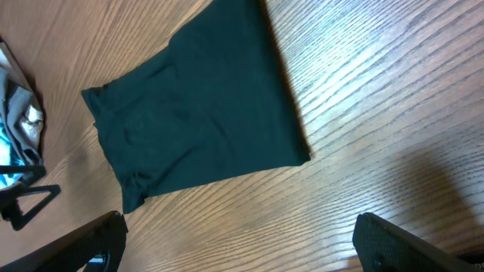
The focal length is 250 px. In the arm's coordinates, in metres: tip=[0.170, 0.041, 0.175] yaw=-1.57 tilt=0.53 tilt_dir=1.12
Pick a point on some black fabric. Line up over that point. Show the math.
Black fabric: at (195, 117)
Spot straight below the gripper: (323, 136)
Gap right in the picture ≈ -0.159 m
Gap up in the picture ≈ 0.010 m
Picture right, in the arm's axes = (cos(yaw), sin(yaw)) = (cos(-1.57), sin(-1.57)) = (0.001, -1.000)
Picture up, in the arm's axes = (-sin(yaw), cos(yaw)) = (1.000, 0.001)
Move = gap right × picture right + gap up × picture up = -0.159 × (0.001, -1.000) + 0.010 × (1.000, 0.001) = (0.010, 0.159) m
Target = tip + move = (0.170, 0.041) + (0.010, 0.159) = (0.180, 0.200) m
Length of the move = √(0.010² + 0.159²) = 0.159 m
Lined up before moving (within 0.02 m)? 0.159 ≥ 0.02, so no
